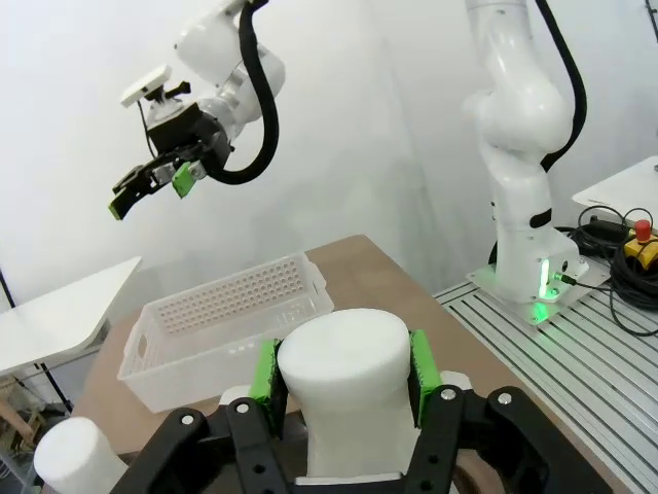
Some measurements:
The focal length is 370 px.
Prompt: camera to pixel (549, 289) distance pls
[m] No need to be exact.
Response: 0.61 m

Prompt: Farther one, pixel (554, 263) or pixel (380, 115)?
Response: pixel (380, 115)

Prompt: Tell me which of pixel (166, 130) and pixel (37, 396) sits nearer to the lens.
Response: pixel (166, 130)

Prompt: Is pixel (292, 463) in front of pixel (449, 179), as seen from the camera? (yes/no)
Response: yes

